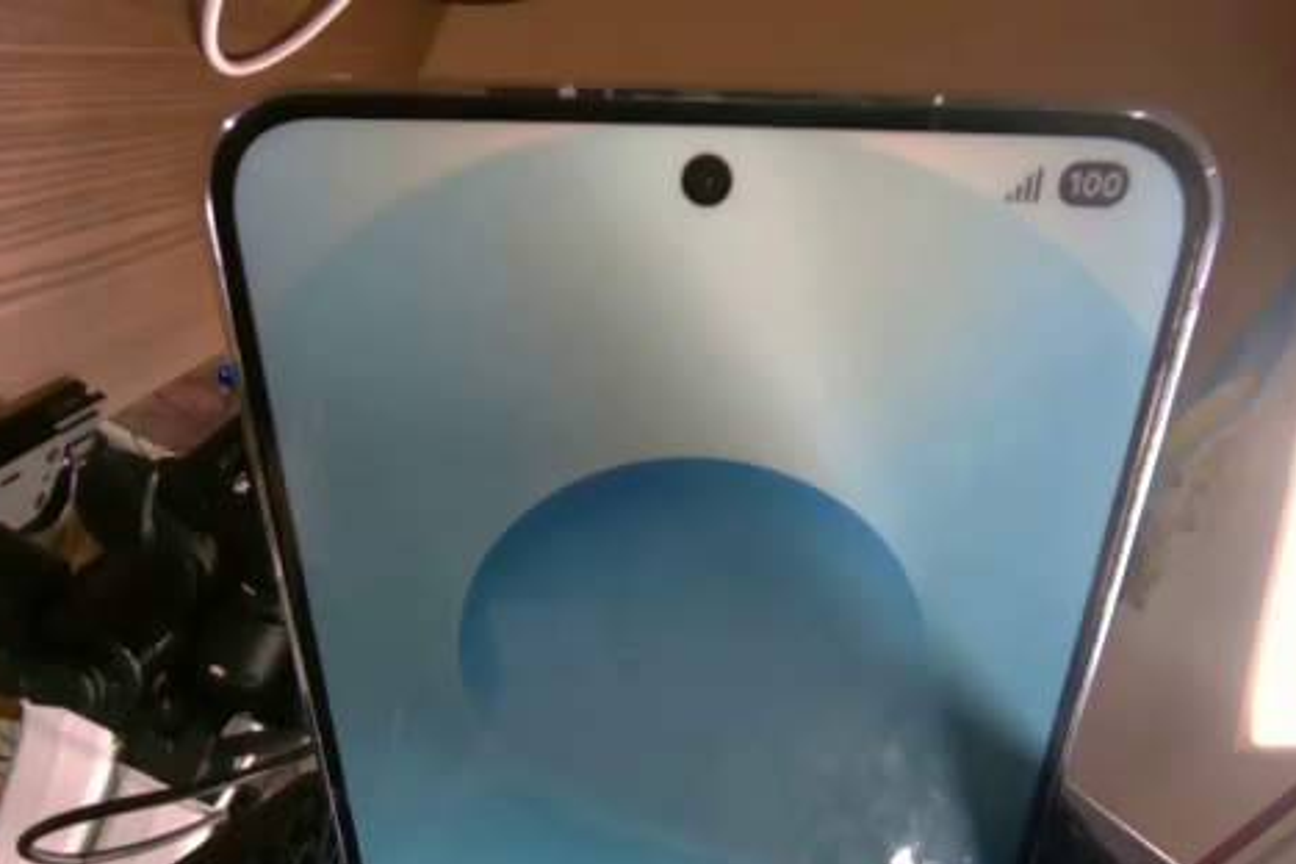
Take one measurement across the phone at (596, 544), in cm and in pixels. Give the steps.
Real span ≈ 6.9 cm
Opposite edges: (275, 544), (1125, 544)
Apparent span = 1125 - 275 = 850 px
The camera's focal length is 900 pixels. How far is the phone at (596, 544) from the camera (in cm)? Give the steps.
Depth = focal length * real span / apparent span = 900 * 6.9 / 850 = 7.3 cm
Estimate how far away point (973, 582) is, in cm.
7.4
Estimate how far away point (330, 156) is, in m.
0.062
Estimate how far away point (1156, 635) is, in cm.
255.3
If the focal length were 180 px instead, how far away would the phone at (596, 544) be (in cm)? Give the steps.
Depth = focal length * real span / apparent span = 180 * 6.9 / 850 = 1.5 cm
